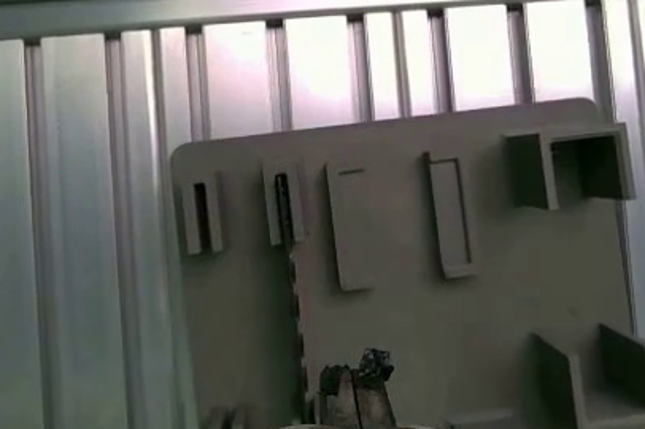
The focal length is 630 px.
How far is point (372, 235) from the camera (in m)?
0.296
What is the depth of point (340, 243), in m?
0.285
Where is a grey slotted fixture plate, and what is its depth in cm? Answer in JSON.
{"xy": [423, 258], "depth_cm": 29.6}
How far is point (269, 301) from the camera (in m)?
0.294
